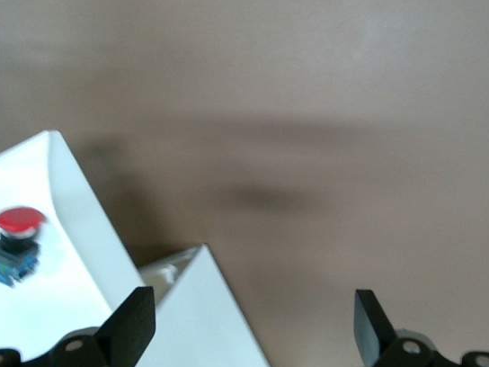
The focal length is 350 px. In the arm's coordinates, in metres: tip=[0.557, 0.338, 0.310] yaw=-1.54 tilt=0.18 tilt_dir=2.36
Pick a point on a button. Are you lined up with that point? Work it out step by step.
Button: pixel (16, 238)
Spot straight below the gripper: (301, 160)
Offset right in the picture ≈ -0.284 m
Offset up in the picture ≈ -0.051 m
Picture right, in the arm's axes = (cos(yaw), sin(yaw)) = (cos(-1.54), sin(-1.54)) = (0.031, -1.000)
Picture up, in the arm's axes = (-sin(yaw), cos(yaw)) = (1.000, 0.031)
Move = offset right × picture right + offset up × picture up = -0.284 × (0.031, -1.000) + (-0.051) × (1.000, 0.031) = (-0.060, 0.282) m
New position = tip + move = (0.557, 0.338) + (-0.060, 0.282) = (0.497, 0.620) m
Distance to move = √((-0.060)² + 0.282²) = 0.288 m
Lined up (within 0.02 m)? 0.288 ≥ 0.02, so no
